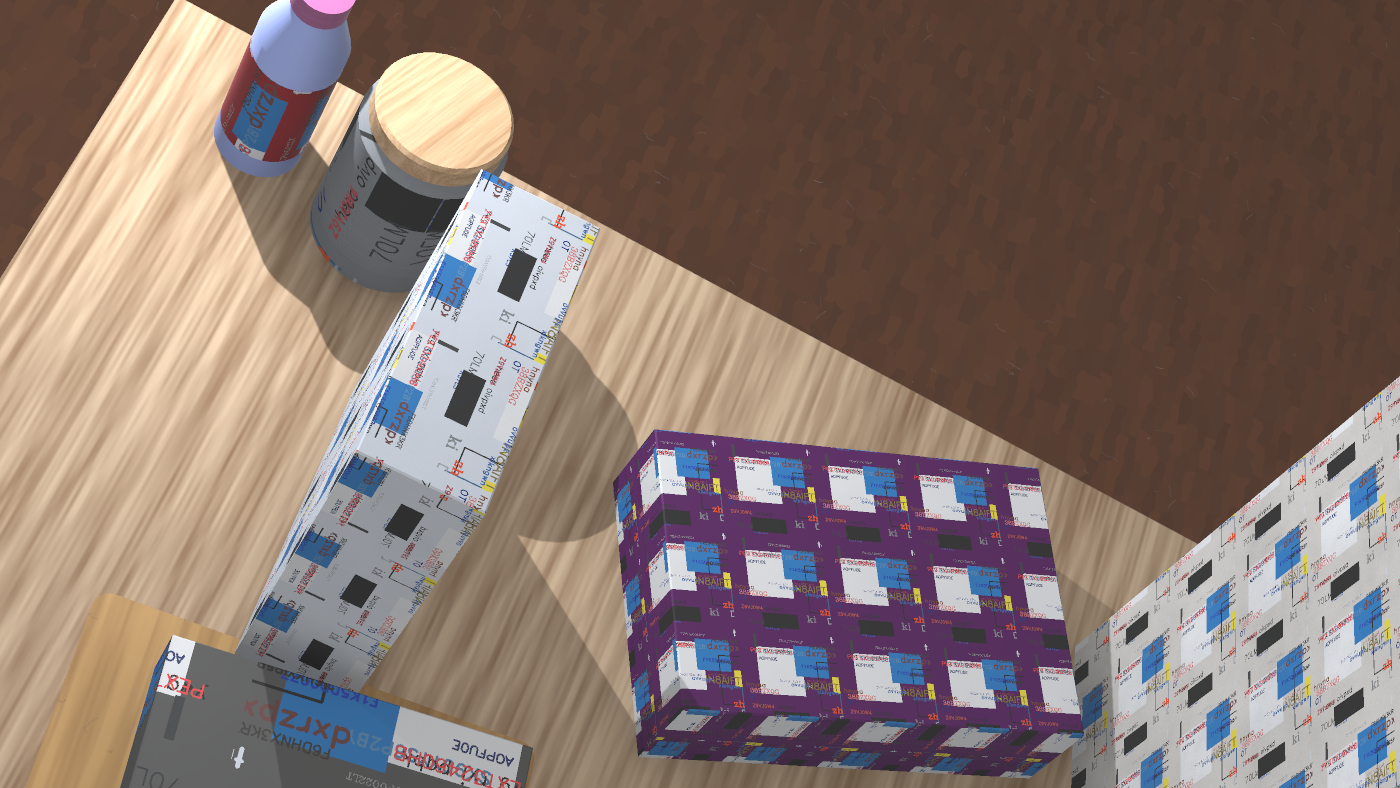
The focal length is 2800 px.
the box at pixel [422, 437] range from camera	3.8 feet
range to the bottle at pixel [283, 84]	4.6 feet
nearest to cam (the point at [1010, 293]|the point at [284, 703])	the point at [284, 703]
